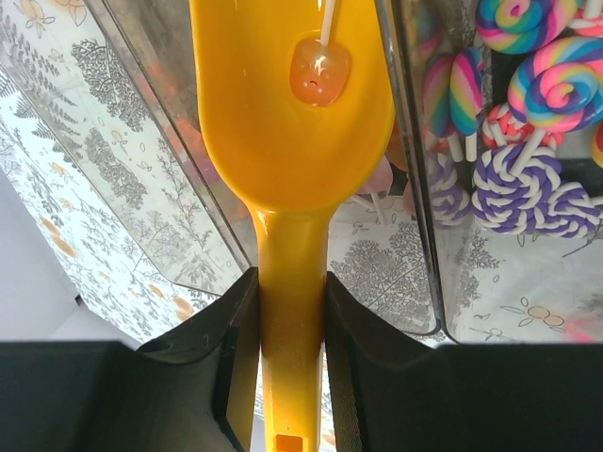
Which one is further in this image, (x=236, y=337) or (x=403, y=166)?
(x=403, y=166)

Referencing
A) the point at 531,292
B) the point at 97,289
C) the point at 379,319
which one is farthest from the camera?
the point at 97,289

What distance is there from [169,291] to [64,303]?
1.253ft

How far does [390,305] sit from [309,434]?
12.2 centimetres

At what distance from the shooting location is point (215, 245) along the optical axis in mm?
290

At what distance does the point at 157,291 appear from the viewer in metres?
0.428

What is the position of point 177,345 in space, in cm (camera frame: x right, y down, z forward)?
(-2.3, 2.3, 7.3)

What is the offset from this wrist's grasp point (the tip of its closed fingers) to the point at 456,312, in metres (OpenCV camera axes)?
(0.094, 0.029, 0.061)

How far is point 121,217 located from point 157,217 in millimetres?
57

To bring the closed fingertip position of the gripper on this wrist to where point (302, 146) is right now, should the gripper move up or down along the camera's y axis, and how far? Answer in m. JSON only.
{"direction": "up", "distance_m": 0.047}

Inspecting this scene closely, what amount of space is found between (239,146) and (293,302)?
55mm

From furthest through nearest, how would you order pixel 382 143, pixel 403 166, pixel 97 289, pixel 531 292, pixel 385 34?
pixel 97 289, pixel 531 292, pixel 403 166, pixel 382 143, pixel 385 34

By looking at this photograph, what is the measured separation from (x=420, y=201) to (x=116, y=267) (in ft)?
1.413

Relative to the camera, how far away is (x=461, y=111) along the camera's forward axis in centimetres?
10.4

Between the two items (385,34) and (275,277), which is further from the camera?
(275,277)

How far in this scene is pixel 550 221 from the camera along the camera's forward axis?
13.6 centimetres

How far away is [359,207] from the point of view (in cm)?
19.2

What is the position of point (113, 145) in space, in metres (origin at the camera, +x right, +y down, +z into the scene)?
(-0.129, -0.060, 0.262)

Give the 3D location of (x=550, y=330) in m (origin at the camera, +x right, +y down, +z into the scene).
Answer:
(0.131, 0.051, 0.187)

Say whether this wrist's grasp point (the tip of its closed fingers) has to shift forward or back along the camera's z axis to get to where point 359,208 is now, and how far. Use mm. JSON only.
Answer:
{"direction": "forward", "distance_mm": 43}

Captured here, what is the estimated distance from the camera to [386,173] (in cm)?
15.5

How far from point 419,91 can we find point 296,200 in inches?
1.92

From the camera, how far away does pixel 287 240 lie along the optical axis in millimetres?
116

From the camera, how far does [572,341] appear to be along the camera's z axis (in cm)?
18.4

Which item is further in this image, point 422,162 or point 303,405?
point 303,405

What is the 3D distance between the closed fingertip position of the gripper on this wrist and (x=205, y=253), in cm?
17.3

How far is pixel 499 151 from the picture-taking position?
0.408 ft
